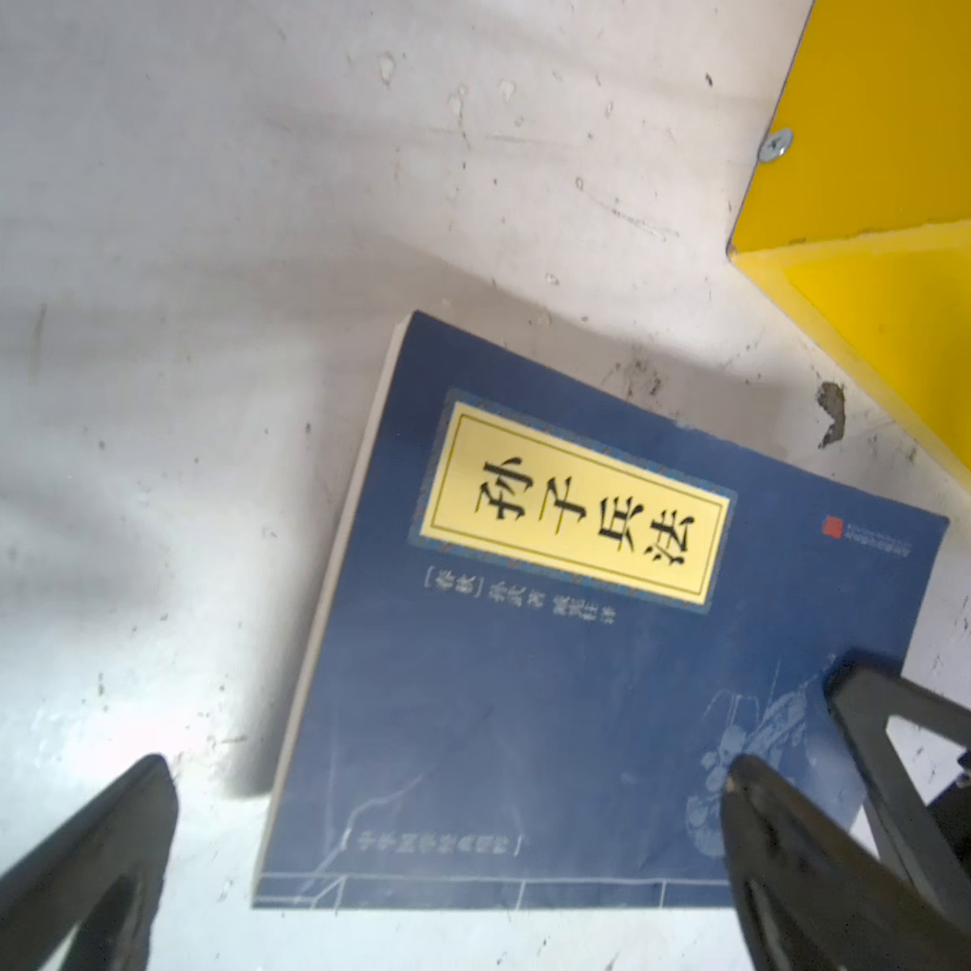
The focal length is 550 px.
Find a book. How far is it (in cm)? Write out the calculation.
Pixel: (599, 591)
Endpoints: (526, 908), (672, 422)
Size in pixels = sqrt((672 - 526)**2 + (908 - 422)**2) = 507 px
Real size ~ 12.8 cm
Distance = focal length * real size / size in pixels = 550 * 12.8 / 507 = 13.9 cm
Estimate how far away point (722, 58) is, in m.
0.17
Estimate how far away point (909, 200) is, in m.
0.14
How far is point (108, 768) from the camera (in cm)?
12.3
